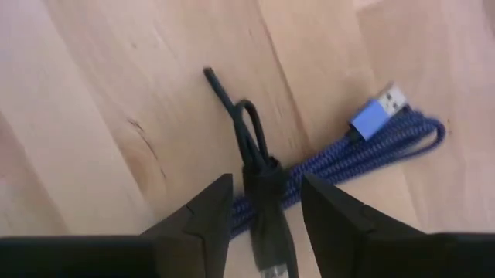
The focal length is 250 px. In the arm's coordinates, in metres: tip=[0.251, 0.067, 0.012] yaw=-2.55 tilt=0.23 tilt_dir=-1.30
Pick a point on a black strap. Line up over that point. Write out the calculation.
Black strap: at (259, 174)
Going straight down, the gripper lands at: (267, 178)
Offset right in the picture ≈ -0.004 m
Offset up in the picture ≈ 0.001 m
Picture right, in the arm's axes = (cos(yaw), sin(yaw)) = (cos(-2.55), sin(-2.55)) = (-0.830, -0.558)
Picture up, in the arm's axes = (-sin(yaw), cos(yaw)) = (0.558, -0.830)
Move = offset right · picture right + offset up · picture up = -0.004 · (-0.830, -0.558) + 0.001 · (0.558, -0.830) = (0.004, 0.001) m
Goal = tip + move = (0.251, 0.067) + (0.004, 0.001) = (0.255, 0.068) m
Length of the move = √(0.004² + 0.001²) = 0.004 m
Already lined up (within 0.02 m)? 0.004 < 0.02, so yes
